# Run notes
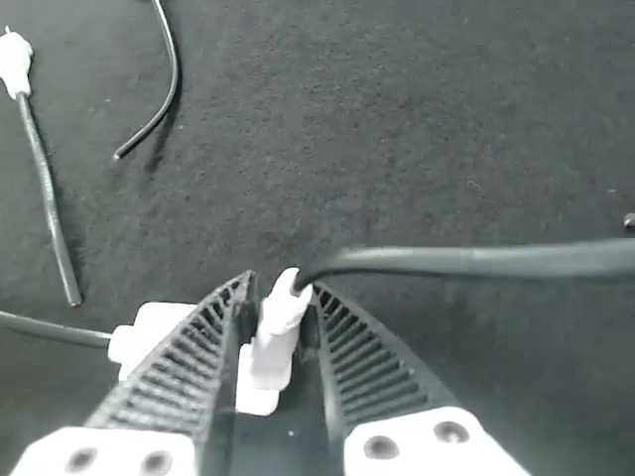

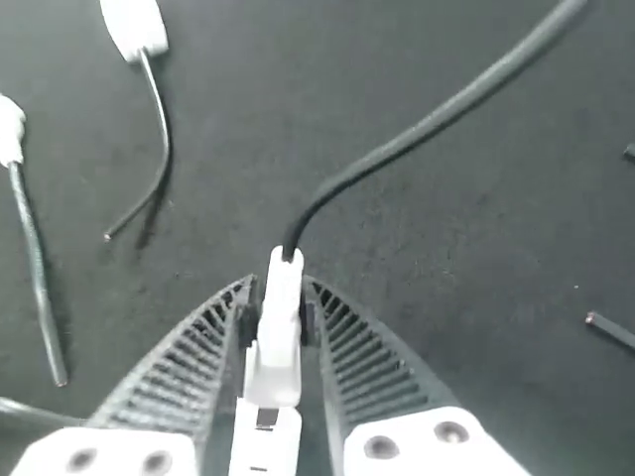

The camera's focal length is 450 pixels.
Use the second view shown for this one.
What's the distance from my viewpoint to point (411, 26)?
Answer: 0.256 m.
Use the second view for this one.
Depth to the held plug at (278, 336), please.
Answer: 0.120 m.
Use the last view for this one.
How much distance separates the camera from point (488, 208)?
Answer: 0.194 m.
